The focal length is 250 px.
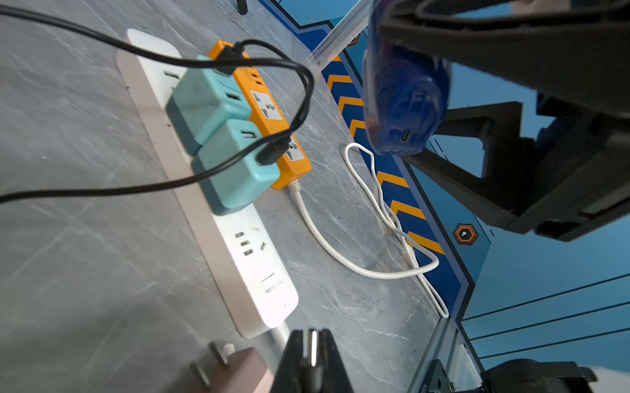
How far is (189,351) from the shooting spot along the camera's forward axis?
136 mm

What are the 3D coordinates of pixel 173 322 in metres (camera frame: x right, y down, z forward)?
(-0.079, 0.066, 0.137)

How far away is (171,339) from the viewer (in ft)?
0.432

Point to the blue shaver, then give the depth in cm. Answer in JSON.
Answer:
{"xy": [404, 94], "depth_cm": 9.8}

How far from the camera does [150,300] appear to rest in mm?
133

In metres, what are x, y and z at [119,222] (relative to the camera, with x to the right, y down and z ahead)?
(-0.110, 0.014, 0.139)

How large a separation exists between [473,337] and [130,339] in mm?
640

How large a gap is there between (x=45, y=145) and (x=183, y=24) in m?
0.219

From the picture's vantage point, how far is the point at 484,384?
266 mm

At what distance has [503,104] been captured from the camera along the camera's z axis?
14.2 cm

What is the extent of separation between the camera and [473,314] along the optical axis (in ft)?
1.772

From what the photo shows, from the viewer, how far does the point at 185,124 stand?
161 millimetres

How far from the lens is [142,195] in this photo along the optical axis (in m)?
0.157

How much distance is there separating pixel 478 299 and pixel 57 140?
0.676m

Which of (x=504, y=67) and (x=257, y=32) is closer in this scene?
(x=504, y=67)

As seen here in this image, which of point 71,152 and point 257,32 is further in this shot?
point 257,32

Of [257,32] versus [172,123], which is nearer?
[172,123]

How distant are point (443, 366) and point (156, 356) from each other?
443 mm
